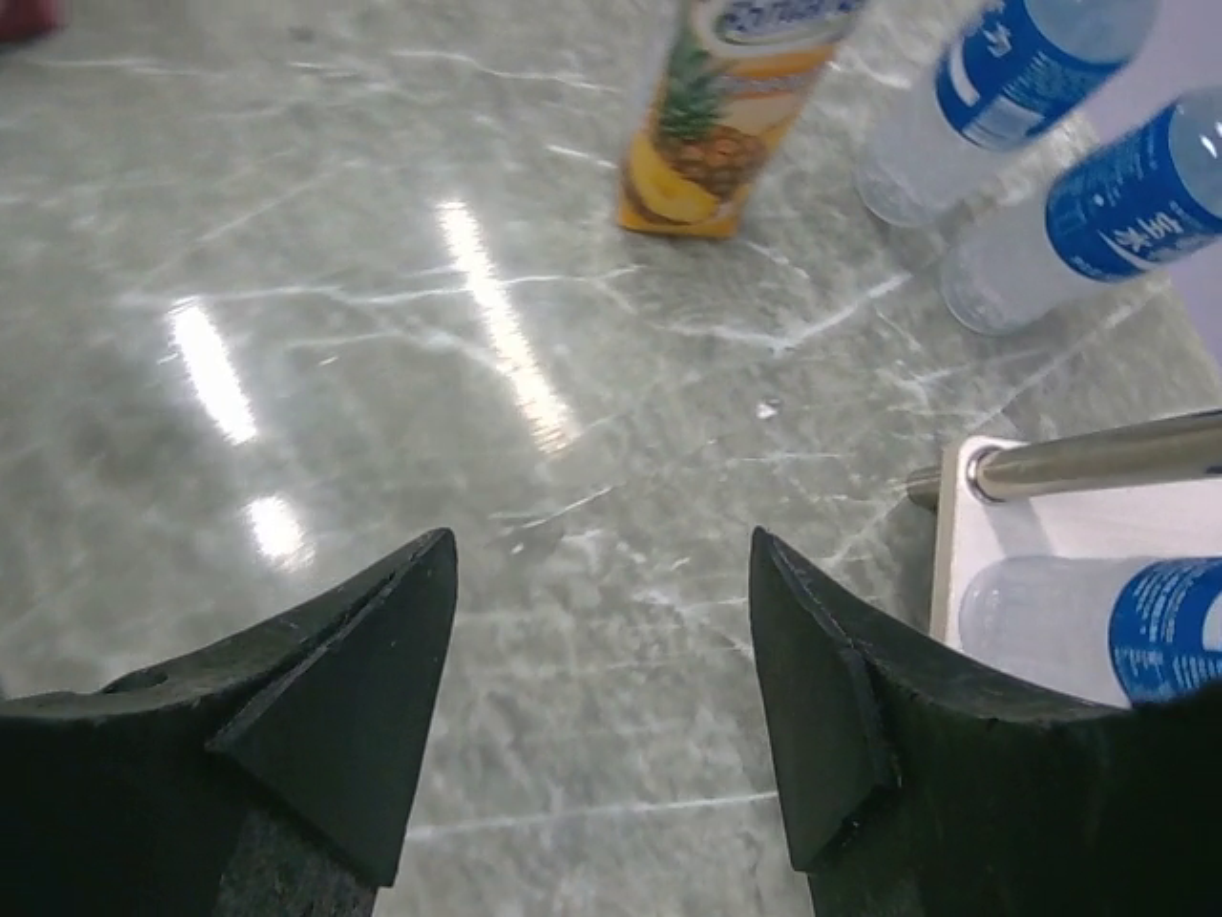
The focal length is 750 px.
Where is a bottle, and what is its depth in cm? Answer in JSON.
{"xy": [1028, 58], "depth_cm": 31.0}
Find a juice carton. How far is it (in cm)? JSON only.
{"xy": [745, 62], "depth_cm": 27.4}
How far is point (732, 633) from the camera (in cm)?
41.4
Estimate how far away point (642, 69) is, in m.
0.45
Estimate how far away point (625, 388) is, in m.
0.42
